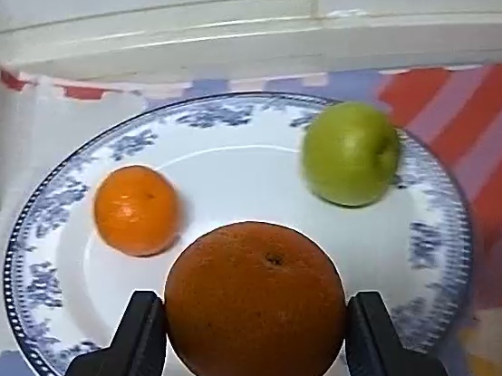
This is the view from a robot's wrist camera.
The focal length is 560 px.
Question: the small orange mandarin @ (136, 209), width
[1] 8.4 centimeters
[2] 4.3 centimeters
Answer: [2]

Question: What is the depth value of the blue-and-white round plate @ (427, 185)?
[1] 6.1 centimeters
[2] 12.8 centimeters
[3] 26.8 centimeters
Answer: [3]

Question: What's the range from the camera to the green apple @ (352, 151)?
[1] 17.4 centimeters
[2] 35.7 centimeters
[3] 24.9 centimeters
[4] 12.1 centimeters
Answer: [3]

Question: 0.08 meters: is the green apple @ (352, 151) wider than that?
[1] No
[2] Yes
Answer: [1]

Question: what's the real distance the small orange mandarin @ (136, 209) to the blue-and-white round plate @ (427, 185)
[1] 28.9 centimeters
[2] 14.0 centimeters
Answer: [2]

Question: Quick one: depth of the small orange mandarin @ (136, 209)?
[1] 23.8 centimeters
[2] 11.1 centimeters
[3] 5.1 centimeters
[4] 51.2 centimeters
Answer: [1]

